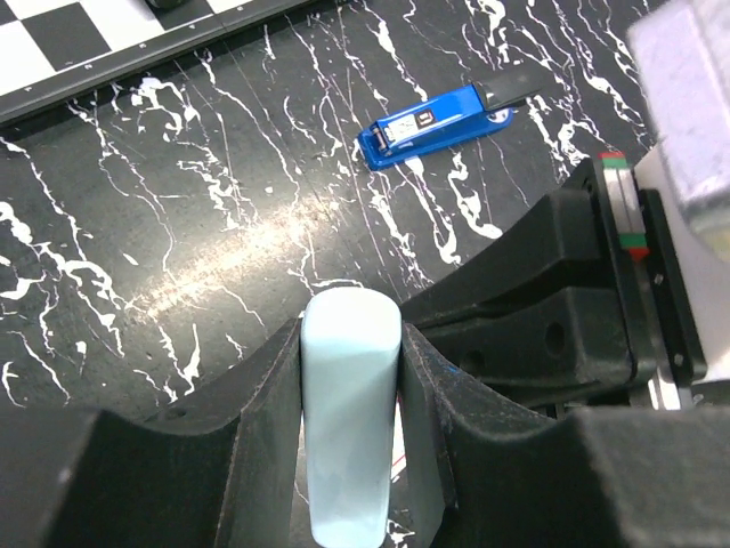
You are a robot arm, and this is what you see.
The distance from the camera to pixel [532, 210] comes out to 4.8 inches.
Of pixel [170, 63] and pixel [593, 270], the more distant from the viewpoint is pixel [170, 63].
The camera sees pixel [540, 231] at a depth of 4.7 inches.
Relative to the camera, pixel [705, 31] sits at a depth of 2.6 inches.
The distance separating pixel [593, 270] and pixel [251, 300] is roughly 9.2 inches.
Measured from the camera, pixel [251, 300] is 12.0 inches away.
Pixel [473, 349] is at a depth of 5.4 inches.
